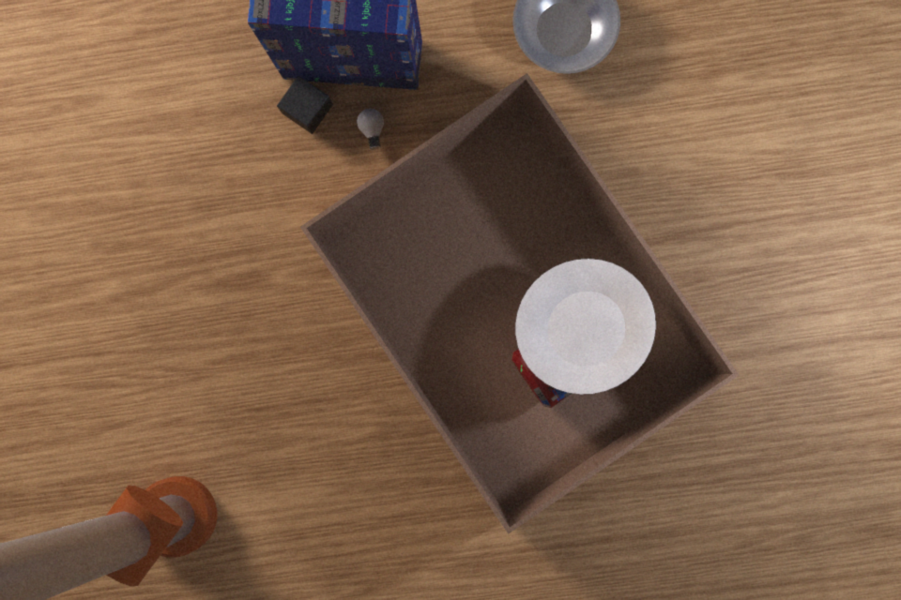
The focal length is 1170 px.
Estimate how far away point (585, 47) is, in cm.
140.0
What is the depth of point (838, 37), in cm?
139.9
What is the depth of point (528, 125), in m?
1.396
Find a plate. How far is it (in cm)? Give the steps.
Position in the image: (585, 326)
Opposite edges: (516, 326), (655, 326)
Apparent span = 655 − 516 = 139 px
Physical span ≈ 15.2 cm
Distance from the camera = focal length × physical span / apparent span = 1170 × 15.2 / 139 = 127.9 cm
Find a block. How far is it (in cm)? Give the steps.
Position in the image: (305, 104)
Opposite edges: (286, 91), (323, 117)
Apparent span = √((323 − 286)² + (117 − 91)²) = 45 px
Physical span ≈ 5.2 cm
Distance from the camera = focal length × physical span / apparent span = 1170 × 5.2 / 45 = 135.2 cm
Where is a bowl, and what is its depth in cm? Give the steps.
Position in the image: (566, 32)
Opposite edges: (515, 37), (617, 37)
Apparent span = 617 − 515 = 102 px
Physical span ≈ 11.9 cm
Distance from the camera = focal length × physical span / apparent span = 1170 × 11.9 / 102 = 136.5 cm
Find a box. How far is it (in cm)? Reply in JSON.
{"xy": [342, 40], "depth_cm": 122.3}
